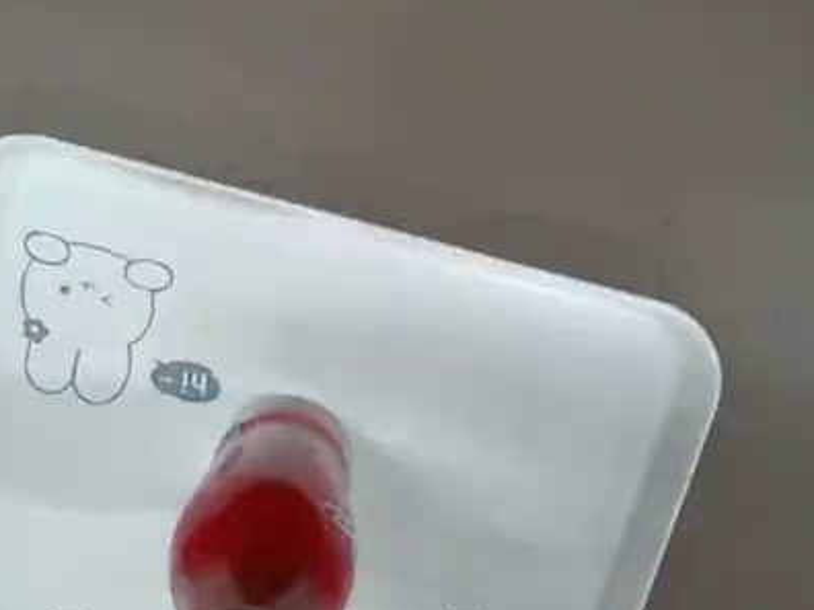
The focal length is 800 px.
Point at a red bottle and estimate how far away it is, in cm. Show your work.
Location: (264, 537)
Endpoints: (171, 587), (343, 604)
Size in the image = sqrt((343 - 171)**2 + (604 - 587)**2) = 173 px
Real size ~ 4.2 cm
Distance from the camera = focal length * real size / size in the image = 800 * 4.2 / 173 = 19.4 cm
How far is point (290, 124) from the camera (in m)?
0.305
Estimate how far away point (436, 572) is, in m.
0.333
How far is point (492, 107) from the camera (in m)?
0.302
